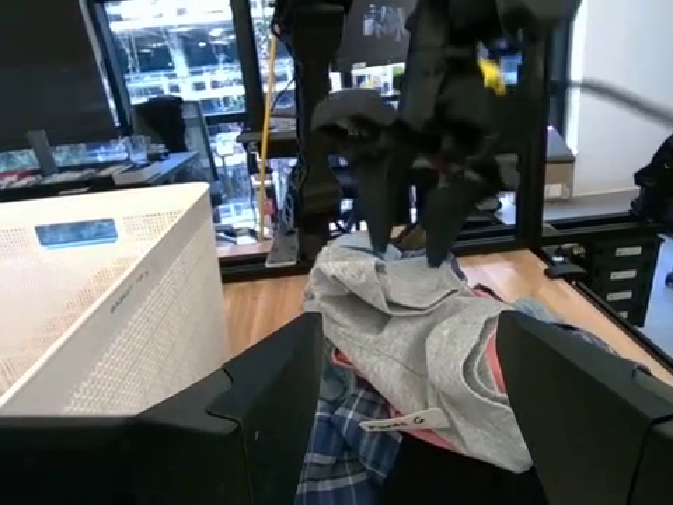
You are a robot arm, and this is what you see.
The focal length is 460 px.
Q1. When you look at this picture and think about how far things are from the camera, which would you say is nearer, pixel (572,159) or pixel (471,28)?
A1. pixel (471,28)

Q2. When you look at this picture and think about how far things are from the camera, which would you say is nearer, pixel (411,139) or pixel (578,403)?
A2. pixel (578,403)

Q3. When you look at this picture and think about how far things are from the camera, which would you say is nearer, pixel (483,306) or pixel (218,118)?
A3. pixel (483,306)

